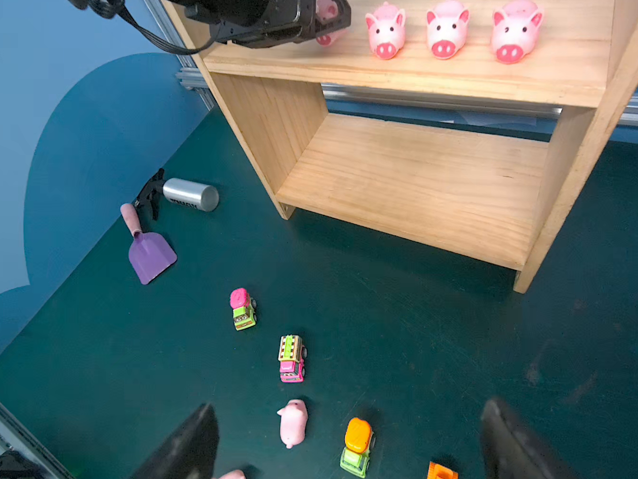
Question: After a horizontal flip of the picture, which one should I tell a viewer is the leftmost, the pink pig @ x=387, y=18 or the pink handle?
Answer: the pink pig

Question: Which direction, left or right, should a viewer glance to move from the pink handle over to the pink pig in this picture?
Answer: right

